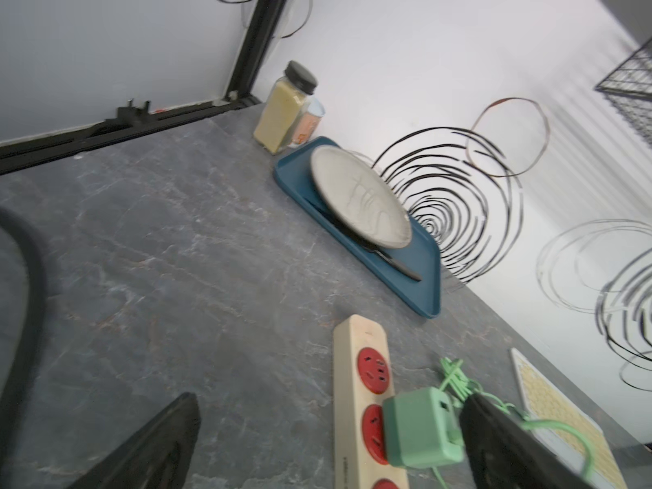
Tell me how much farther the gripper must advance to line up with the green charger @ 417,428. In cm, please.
5.1
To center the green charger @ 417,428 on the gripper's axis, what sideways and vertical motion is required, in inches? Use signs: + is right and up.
2.3, -3.9
